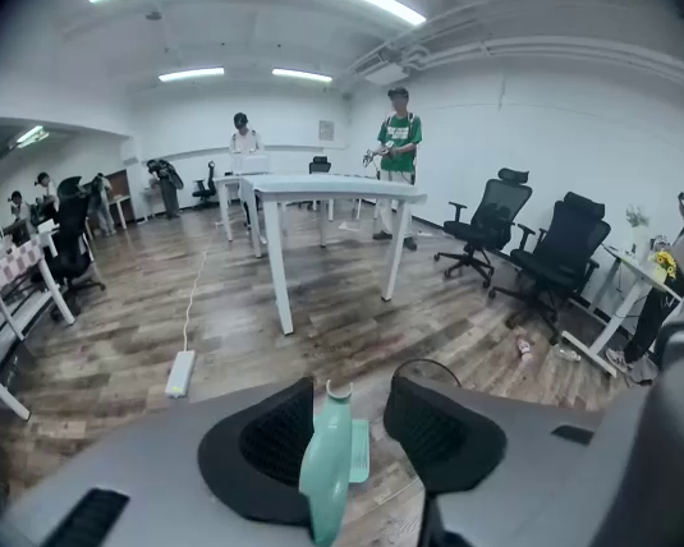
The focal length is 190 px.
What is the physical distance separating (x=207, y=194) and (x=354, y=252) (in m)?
4.53

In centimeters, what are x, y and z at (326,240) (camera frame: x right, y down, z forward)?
(-18.8, -39.8, 233.2)

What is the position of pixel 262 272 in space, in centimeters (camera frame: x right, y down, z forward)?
(-67.9, -1.0, 159.7)

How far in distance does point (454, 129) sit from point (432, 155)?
604 mm

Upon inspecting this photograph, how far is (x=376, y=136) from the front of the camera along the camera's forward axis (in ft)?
13.86

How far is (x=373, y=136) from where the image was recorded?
4.31m

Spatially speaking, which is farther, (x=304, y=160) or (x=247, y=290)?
(x=304, y=160)

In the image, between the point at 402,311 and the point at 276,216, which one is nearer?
the point at 276,216

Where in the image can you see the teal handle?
[326, 463]

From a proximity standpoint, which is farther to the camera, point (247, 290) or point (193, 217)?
point (193, 217)

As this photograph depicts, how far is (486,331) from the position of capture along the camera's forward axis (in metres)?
1.05

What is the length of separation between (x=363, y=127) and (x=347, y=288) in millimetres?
5179

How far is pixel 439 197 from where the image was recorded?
3137 millimetres

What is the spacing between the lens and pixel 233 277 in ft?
4.94

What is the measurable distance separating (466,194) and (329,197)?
9.649ft

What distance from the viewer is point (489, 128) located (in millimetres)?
2024

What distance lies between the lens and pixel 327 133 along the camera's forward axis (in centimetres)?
502.3

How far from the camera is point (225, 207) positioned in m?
2.15
